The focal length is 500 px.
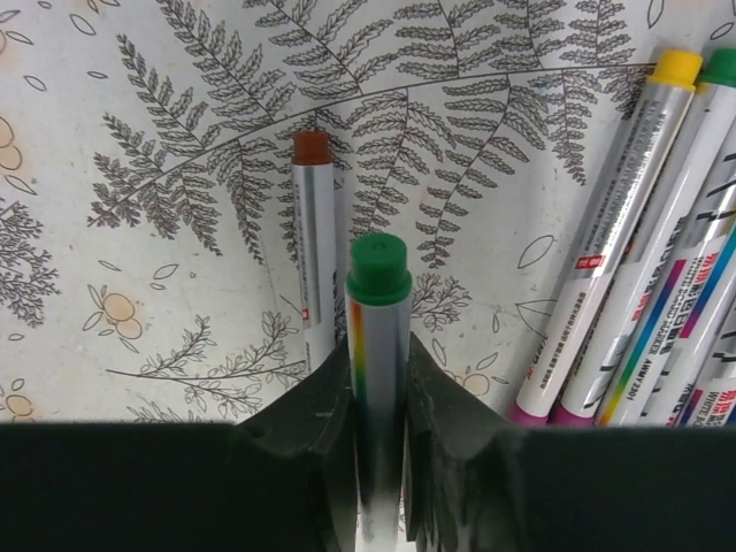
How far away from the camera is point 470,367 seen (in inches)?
5.97

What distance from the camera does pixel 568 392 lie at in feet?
0.464

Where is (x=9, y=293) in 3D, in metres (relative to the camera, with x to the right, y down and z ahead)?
(-0.115, 0.006, 0.162)

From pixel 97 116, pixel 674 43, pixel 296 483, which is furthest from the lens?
pixel 97 116

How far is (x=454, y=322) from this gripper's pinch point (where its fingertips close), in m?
0.023

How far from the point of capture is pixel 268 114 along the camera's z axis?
0.132 m

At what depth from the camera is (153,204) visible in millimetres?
145

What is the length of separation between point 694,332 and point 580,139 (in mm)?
60

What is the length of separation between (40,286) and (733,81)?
0.198m

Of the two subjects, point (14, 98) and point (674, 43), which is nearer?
point (674, 43)

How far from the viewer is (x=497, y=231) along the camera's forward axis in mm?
136

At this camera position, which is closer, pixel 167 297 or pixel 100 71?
pixel 100 71

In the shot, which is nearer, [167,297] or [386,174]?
[386,174]

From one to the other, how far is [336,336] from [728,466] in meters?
0.125

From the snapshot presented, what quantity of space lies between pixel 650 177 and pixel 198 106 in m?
0.118

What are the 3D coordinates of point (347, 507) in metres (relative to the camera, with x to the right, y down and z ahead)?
(-0.004, 0.044, 0.093)

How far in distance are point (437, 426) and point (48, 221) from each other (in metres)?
0.136

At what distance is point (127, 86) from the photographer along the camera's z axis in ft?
0.440

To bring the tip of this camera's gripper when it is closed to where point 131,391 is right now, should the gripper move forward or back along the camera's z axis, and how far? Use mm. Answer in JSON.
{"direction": "forward", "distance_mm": 21}

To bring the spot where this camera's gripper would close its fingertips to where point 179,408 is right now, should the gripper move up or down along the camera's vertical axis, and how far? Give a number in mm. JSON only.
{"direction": "down", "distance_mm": 25}

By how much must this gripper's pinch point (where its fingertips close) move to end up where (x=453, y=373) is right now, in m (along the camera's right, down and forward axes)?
(0.022, 0.010, 0.004)

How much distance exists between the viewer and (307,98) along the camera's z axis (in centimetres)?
13.0

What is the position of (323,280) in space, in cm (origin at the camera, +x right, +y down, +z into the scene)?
(-1.3, 0.1, 14.6)

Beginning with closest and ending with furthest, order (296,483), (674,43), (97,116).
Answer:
1. (296,483)
2. (674,43)
3. (97,116)

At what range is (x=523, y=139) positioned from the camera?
12.6 centimetres

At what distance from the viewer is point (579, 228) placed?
0.133m

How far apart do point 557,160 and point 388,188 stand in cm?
4.5
